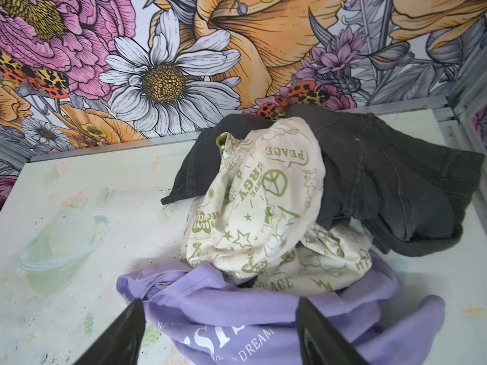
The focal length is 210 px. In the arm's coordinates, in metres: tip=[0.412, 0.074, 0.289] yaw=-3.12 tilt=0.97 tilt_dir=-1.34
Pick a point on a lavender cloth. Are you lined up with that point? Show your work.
Lavender cloth: at (266, 315)
Spot straight below the gripper: (258, 305)
Gap right in the image: about 0.007 m
Gap up in the image: about -0.009 m
Image right, in the arm's axes = (cos(yaw), sin(yaw)) = (cos(-3.12), sin(-3.12)) = (-1.000, -0.022)
Image up, in the arm's axes = (-sin(yaw), cos(yaw)) = (0.022, -1.000)
Move = gap right * image right + gap up * image up = 0.007 * (-1.000, -0.022) + (-0.009) * (0.022, -1.000) = (-0.007, 0.009) m
Target = tip + move = (0.412, 0.074) + (-0.007, 0.009) = (0.405, 0.083) m
Distance to move = sqrt((-0.007)^2 + 0.009^2) = 0.011 m
Lined up (within 0.02 m)? 0.011 < 0.02, so yes
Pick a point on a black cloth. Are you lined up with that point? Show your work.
Black cloth: at (394, 187)
Spot straight below the gripper: (258, 305)
Gap right in the image: about 0.163 m
Gap up in the image: about 0.110 m
Image right, in the arm's axes = (cos(yaw), sin(yaw)) = (cos(-3.12), sin(-3.12)) = (-1.000, -0.022)
Image up, in the arm's axes = (-sin(yaw), cos(yaw)) = (0.022, -1.000)
Move = gap right * image right + gap up * image up = 0.163 * (-1.000, -0.022) + 0.110 * (0.022, -1.000) = (-0.161, -0.114) m
Target = tip + move = (0.412, 0.074) + (-0.161, -0.114) = (0.251, -0.040) m
Distance to move = sqrt((-0.161)^2 + (-0.114)^2) = 0.197 m
Lined up (within 0.02 m)? 0.197 >= 0.02, so no
